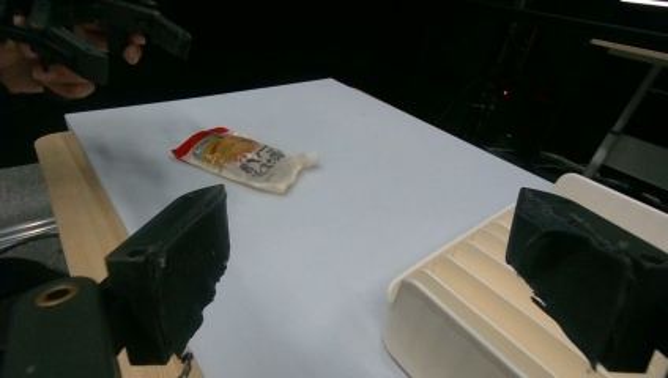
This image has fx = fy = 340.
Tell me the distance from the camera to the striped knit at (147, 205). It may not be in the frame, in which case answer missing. missing
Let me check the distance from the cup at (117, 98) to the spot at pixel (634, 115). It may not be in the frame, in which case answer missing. missing
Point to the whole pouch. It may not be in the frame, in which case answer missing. (243, 159)
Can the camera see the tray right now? Yes
